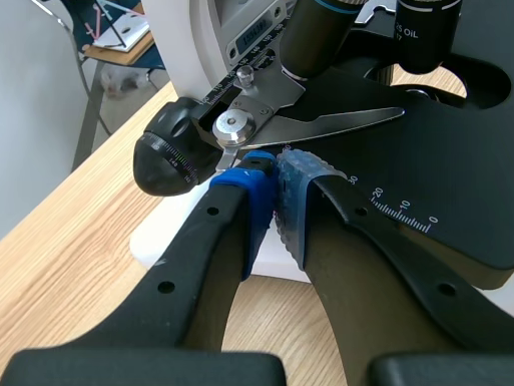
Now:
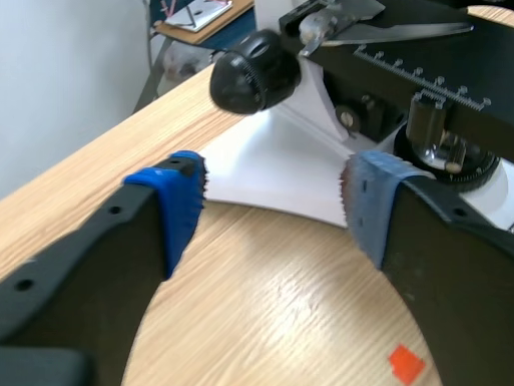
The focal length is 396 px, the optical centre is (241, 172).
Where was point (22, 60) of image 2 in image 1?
out of view
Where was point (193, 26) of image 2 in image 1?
[124, 46]
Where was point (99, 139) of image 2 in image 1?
[34, 213]
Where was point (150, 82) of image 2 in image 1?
[91, 108]
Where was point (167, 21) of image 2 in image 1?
[95, 44]
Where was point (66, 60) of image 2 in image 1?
out of view
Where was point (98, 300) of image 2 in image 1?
on the gripper
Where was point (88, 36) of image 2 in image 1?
[13, 72]
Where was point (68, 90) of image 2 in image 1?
[2, 134]
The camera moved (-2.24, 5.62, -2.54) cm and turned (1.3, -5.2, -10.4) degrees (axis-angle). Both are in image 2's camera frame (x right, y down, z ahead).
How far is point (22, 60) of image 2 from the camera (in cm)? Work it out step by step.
Same point in image 1: out of view, so can't triangulate
Estimated depth ~ 111.9 cm
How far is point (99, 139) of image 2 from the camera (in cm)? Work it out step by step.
Same point in image 1: (34, 213)
Lens distortion: small
Corrected for the turn = (34, 213) rotated by (-1.3, 5.2, 10.4) degrees = (73, 187)
Shift in y = 187 - 139 = 48 px
Pixels from centre = 187 - 172 = 15 px
Depth = (focal length * move down - pixels from centre * move ahead) / shift = (396 * 5.62 - 15 * (-2.54)) / 48 = (2225.52 - (-38.1)) / 48 = 2263.62 / 48 = 47.2 cm
